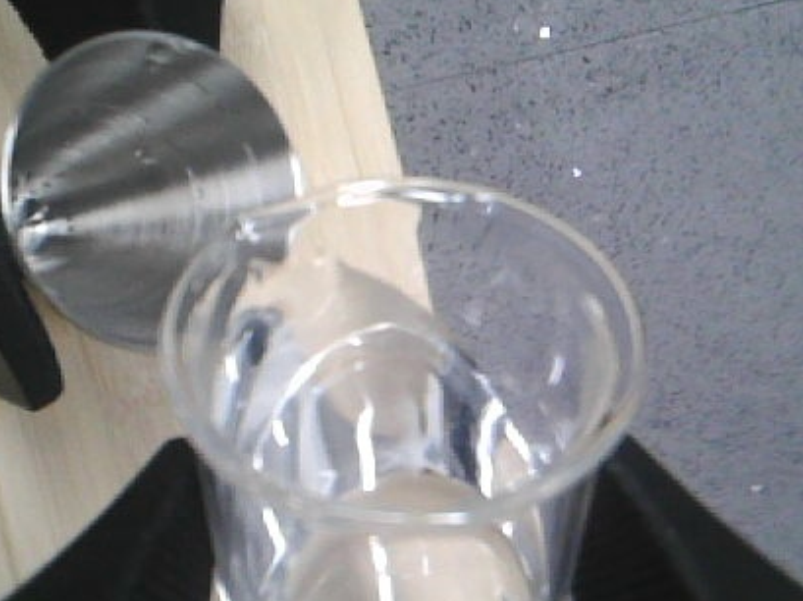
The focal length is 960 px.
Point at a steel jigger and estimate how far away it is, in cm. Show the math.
Position in the image: (142, 142)
Edge pixels: (30, 280), (232, 67)
Apparent size = √((232 - 30)² + (280 - 67)²) = 294 px
Physical size ≈ 4.3 cm
Distance = focal length · physical size / apparent size = 960 · 4.3 / 294 = 14.0 cm
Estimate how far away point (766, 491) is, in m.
0.458
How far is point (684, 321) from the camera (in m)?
0.429
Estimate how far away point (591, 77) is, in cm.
40.2
